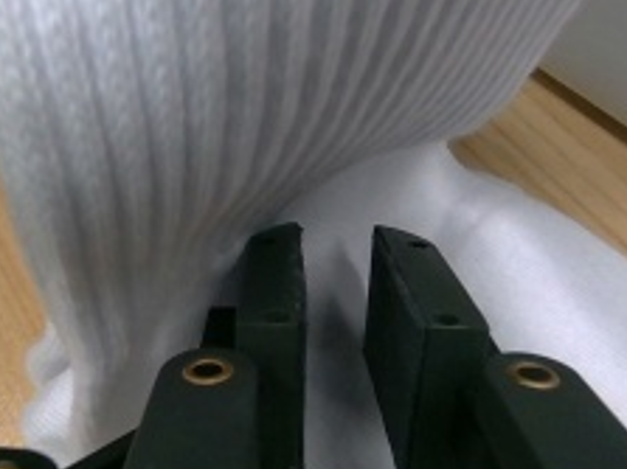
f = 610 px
**Question:** How much distance separates the camera from the surface at column 243, row 315?
1. 5 cm
2. 2 cm
3. 7 cm
4. 3 cm
**Answer:** 3.

**Question:** What's the distance to the surface at column 535, row 206 from the camera position?
1. 12 cm
2. 7 cm
**Answer:** 1.

**Question:** Camera-to-surface at column 335, row 428 range?
1. 5 cm
2. 27 cm
3. 9 cm
4. 16 cm
**Answer:** 3.

**Question:** From the camera, how far is the surface at column 490, row 172?
1. 22 cm
2. 39 cm
3. 7 cm
4. 12 cm
**Answer:** 4.

**Question:** In this picture, how far from the camera is the surface at column 558, row 172?
1. 24 cm
2. 13 cm
**Answer:** 2.

